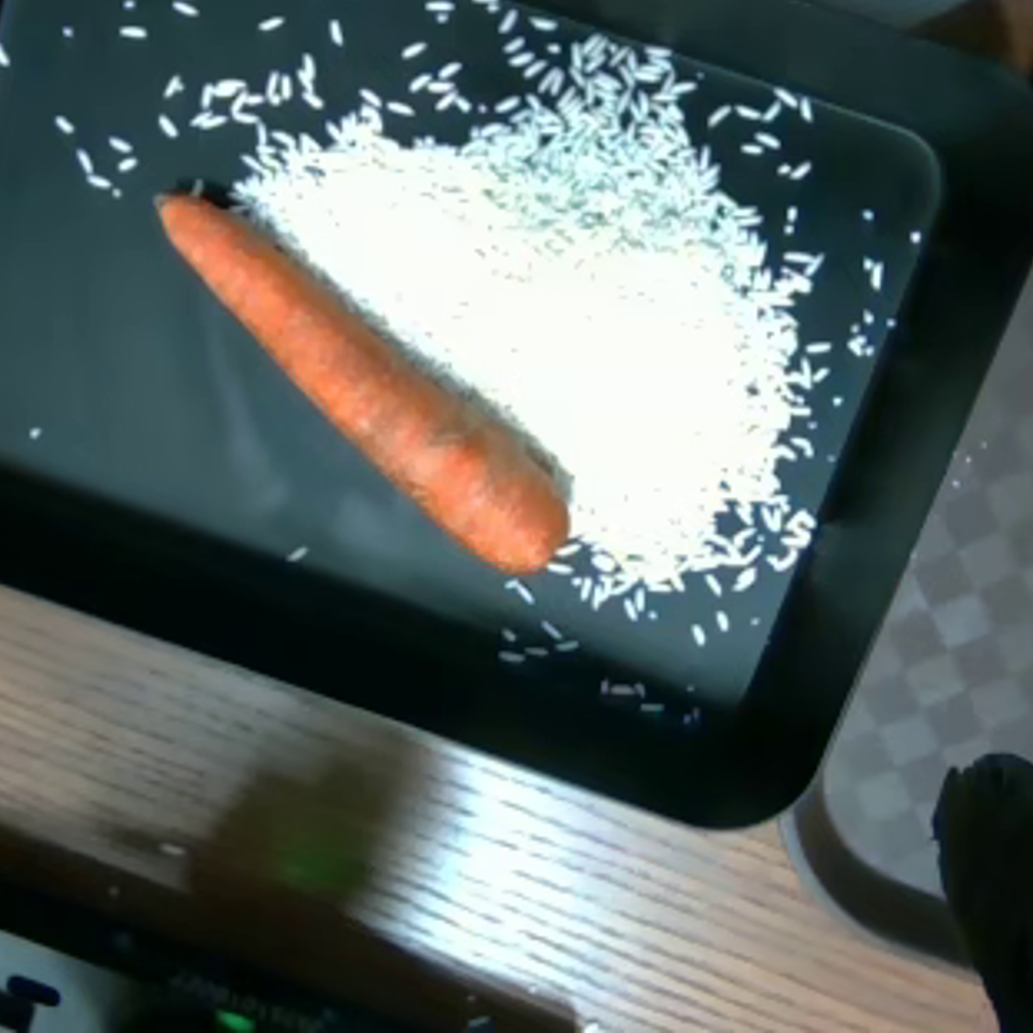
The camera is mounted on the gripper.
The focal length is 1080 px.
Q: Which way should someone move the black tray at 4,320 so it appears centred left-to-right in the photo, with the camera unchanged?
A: right
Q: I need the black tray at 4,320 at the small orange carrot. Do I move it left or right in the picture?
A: right
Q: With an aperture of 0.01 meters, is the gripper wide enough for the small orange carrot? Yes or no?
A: no
